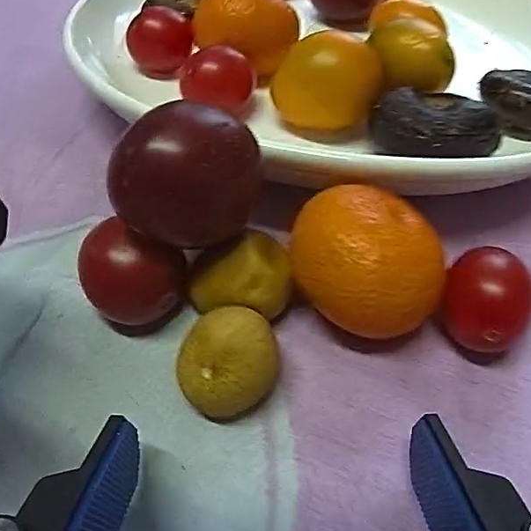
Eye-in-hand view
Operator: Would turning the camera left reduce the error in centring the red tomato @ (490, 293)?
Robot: no
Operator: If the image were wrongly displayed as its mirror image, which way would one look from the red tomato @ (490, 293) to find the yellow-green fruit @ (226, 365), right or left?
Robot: right
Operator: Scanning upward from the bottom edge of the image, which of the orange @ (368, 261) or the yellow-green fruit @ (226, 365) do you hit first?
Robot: the yellow-green fruit
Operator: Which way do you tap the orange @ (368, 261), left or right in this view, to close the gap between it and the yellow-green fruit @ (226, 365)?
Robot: left
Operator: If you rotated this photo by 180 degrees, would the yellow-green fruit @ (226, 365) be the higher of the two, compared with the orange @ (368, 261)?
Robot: yes
